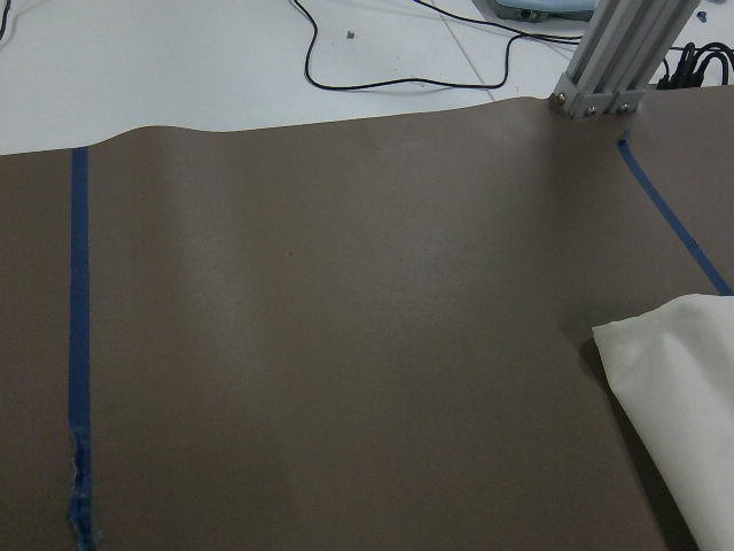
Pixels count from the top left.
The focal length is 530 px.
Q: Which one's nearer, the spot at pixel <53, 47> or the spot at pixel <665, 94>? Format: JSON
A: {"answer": "spot at pixel <665, 94>"}
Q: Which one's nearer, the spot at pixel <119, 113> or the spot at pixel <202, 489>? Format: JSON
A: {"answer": "spot at pixel <202, 489>"}
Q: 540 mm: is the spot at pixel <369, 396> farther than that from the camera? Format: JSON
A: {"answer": false}
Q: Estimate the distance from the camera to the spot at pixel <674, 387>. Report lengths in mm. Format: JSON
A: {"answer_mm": 301}
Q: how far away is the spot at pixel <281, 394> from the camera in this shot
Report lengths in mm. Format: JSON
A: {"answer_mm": 280}
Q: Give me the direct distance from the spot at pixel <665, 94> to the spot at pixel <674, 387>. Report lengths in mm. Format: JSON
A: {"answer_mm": 300}
